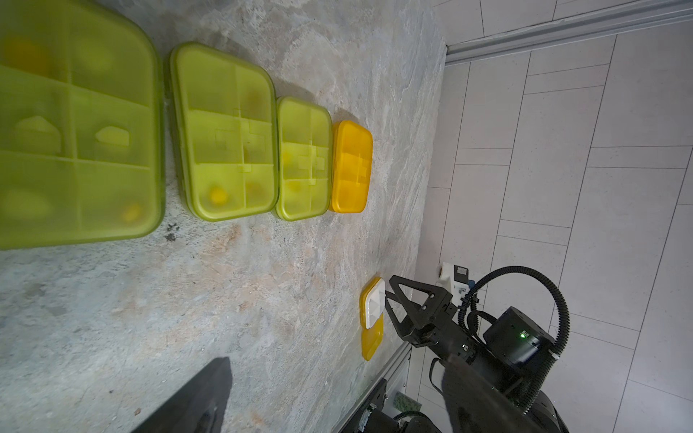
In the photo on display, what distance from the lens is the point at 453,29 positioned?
0.523 m

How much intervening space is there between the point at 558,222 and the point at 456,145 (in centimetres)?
26.7

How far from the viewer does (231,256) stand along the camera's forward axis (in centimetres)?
18.8

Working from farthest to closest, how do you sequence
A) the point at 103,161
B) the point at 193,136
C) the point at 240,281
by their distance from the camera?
the point at 240,281, the point at 193,136, the point at 103,161

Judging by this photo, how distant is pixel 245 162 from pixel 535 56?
26.56 inches

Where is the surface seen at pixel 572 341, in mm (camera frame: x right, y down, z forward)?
(501, 226, 511)

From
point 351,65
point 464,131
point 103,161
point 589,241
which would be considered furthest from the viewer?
point 464,131

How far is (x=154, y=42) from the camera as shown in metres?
0.130

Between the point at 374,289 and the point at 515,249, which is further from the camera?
the point at 515,249

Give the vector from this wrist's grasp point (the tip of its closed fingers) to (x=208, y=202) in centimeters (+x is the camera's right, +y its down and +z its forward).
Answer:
(-7.9, -6.5, 5.3)

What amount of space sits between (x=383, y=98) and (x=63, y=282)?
36.5 cm

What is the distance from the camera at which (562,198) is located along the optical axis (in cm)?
50.7

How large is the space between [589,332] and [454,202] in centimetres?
36.1

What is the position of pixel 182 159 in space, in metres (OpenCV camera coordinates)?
(-0.087, -0.036, 0.137)

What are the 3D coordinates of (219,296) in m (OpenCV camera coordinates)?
(-0.089, 0.049, 0.185)

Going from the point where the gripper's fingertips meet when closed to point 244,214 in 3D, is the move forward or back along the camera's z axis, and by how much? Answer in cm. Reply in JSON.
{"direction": "forward", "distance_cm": 7.5}

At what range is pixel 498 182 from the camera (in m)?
0.569

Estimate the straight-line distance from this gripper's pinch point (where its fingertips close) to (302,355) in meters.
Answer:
0.215

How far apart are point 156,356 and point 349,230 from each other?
0.230m

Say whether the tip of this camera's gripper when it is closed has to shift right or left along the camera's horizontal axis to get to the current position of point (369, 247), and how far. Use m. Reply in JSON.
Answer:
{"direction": "right", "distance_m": 0.052}

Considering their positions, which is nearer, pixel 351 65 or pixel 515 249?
pixel 351 65

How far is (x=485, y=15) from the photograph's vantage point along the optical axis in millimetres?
482

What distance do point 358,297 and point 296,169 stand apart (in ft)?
0.795

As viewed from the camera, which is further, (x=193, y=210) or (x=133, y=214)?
(x=193, y=210)

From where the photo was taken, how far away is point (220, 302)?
18.6 cm

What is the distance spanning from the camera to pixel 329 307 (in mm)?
318

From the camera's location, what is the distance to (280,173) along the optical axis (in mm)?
188
